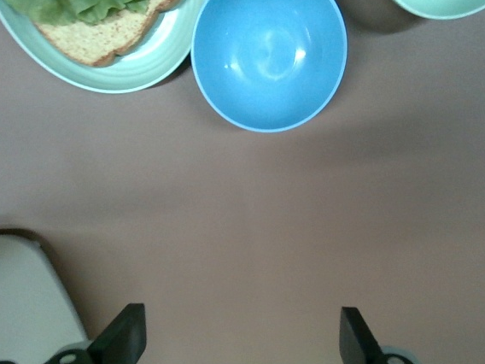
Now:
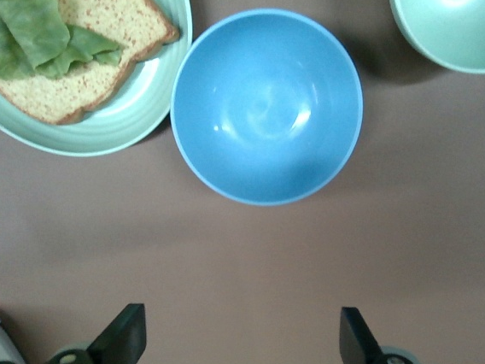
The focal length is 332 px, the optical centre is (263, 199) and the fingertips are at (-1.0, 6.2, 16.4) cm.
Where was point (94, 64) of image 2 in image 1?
[125, 12]
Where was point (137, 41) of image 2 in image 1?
out of view
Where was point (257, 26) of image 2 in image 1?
out of view
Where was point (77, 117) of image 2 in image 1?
[109, 60]
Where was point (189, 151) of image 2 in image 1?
[206, 87]
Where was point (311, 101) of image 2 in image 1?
[305, 45]
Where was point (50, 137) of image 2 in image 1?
[86, 77]
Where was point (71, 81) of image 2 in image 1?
[105, 27]
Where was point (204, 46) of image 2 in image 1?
out of view
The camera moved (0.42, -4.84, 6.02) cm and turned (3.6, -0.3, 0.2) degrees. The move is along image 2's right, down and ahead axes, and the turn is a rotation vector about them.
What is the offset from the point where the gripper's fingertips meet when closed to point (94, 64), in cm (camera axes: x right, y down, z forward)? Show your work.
Same point in image 1: (125, 12)
Lens distortion: small
Without the rotation = (125, 12) rotated by (-3.6, 0.3, -0.2) degrees = (131, 39)
Disparity in x = 131 - 94 = 37 px
Pixels from centre = 131 - 263 = -132 px
Depth = (focal length · move right - pixels from centre · move ahead) / disparity = (332 · 0.42 - (-132) · 6.02) / 37 = (139.44 - (-794.64)) / 37 = 934.08 / 37 = 25.2 cm
Right of the camera ≈ -13.0 cm
Down from the camera ≈ -10.3 cm
From the fingertips = (right, down, depth) - fingertips = (-13.0, -10.3, 25.2) - (-1.0, 6.2, 16.4) = (-12.0, -16.5, 8.8) cm
If I closed now, would that point be between the fingertips? no
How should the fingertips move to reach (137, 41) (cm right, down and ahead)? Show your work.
Same point in image 1: out of view, so can't triangulate
Estimated depth ≈ 24.5 cm
Right of the camera ≈ -9.5 cm
Down from the camera ≈ -11.8 cm
From the fingertips = (right, down, depth) - fingertips = (-9.5, -11.8, 24.5) - (-1.0, 6.2, 16.4) = (-8.5, -18.0, 8.1) cm
If I closed now, would that point be between the fingertips? no
